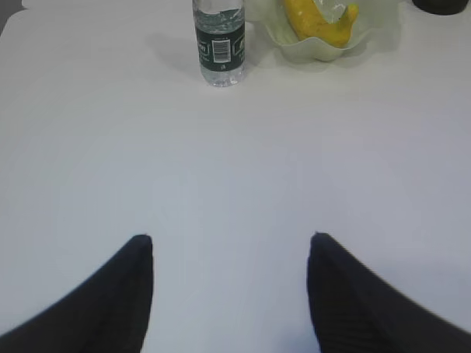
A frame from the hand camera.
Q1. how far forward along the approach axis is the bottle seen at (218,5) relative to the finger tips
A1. ~0.338 m

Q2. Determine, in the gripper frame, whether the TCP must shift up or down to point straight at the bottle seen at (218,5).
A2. up

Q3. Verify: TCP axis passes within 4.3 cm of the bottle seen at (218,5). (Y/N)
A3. N

